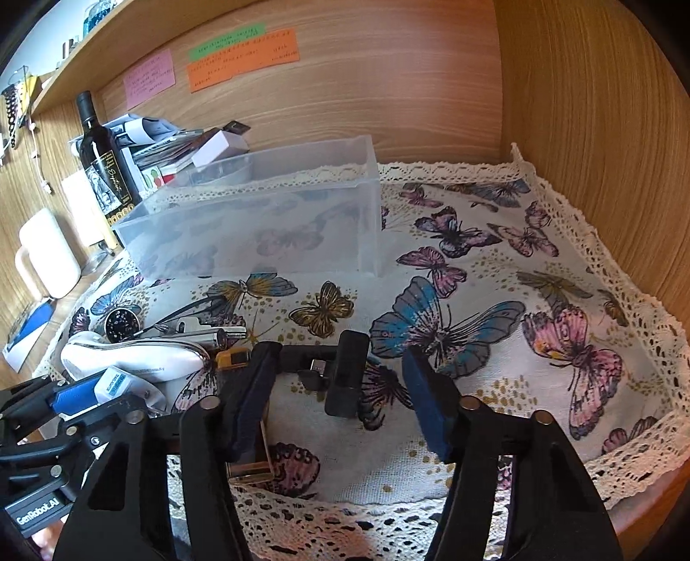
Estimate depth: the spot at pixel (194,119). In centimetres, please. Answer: 36.7 centimetres
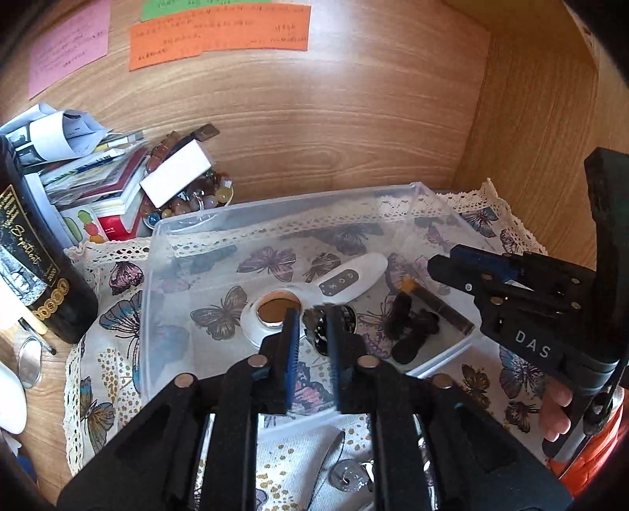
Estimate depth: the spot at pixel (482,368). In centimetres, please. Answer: 16.2 centimetres
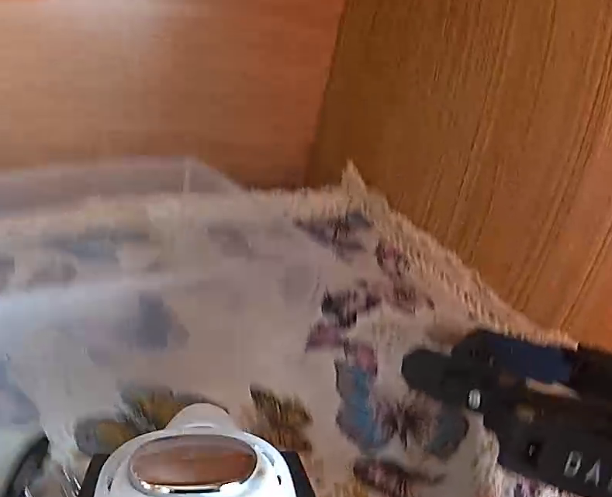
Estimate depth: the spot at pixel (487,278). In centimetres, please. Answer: 40.3 centimetres
